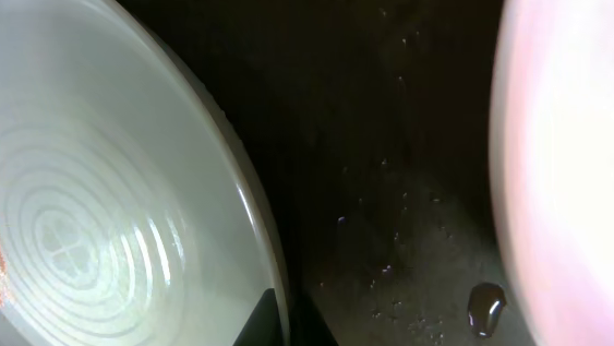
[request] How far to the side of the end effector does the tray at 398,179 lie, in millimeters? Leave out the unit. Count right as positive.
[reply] 27
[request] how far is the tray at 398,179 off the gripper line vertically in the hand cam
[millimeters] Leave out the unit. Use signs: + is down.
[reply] -36
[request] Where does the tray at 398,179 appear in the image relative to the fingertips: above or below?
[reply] above
